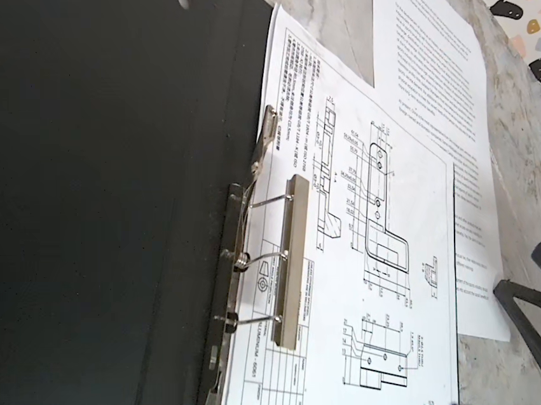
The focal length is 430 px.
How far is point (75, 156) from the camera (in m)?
0.143
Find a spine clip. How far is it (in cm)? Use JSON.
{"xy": [283, 269], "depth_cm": 17.4}
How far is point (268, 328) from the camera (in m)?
0.190
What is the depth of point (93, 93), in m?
0.151
